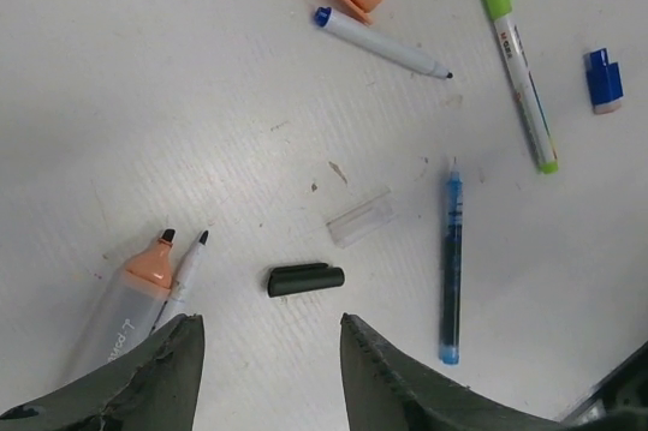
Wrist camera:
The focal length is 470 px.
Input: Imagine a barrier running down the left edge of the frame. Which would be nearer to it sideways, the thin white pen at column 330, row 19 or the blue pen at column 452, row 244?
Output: the thin white pen
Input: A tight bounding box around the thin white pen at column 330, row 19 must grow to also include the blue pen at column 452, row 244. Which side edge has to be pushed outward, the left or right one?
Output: right
